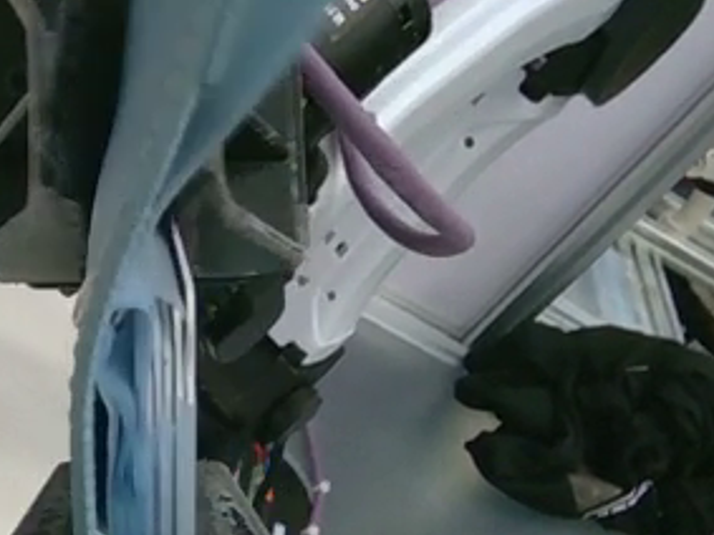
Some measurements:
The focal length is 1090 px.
z offset point (389, 344) from point (364, 150) = 0.561 meters.
farther from lens, point (261, 442) or point (387, 321) = Point (387, 321).
depth to point (518, 251) = 0.968 meters.
distance from camera to point (407, 516) = 0.808 meters.
est. distance point (518, 251) to point (387, 321) = 0.125 meters.
point (261, 442) ↔ point (364, 150) distance = 0.301 meters.
point (427, 69) depth estimate = 0.423 meters.
